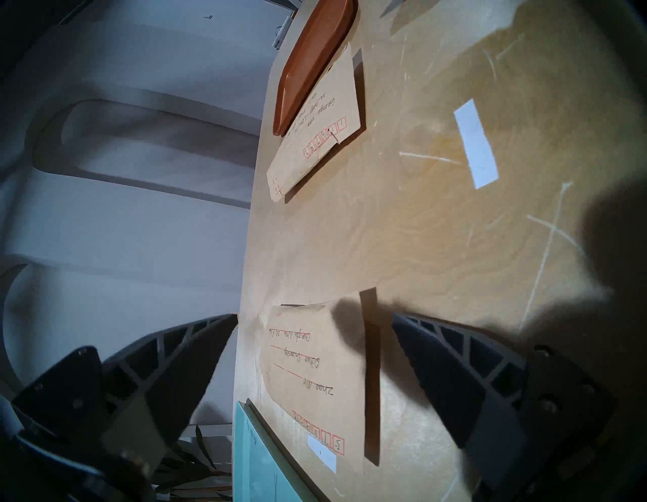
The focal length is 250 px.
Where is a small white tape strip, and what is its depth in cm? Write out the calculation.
Position in the image: (479, 154)
Opposite edges: (464, 147), (487, 140)
Size in the image = √((487 - 464)² + (147 - 140)²) = 24 px
Real size ≈ 1.0 cm
Distance = focal length · real size / size in the image = 250 · 1.0 / 24 = 10.4 cm
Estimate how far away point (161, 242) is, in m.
1.276
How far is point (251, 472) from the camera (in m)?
0.290
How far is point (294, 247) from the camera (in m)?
0.272
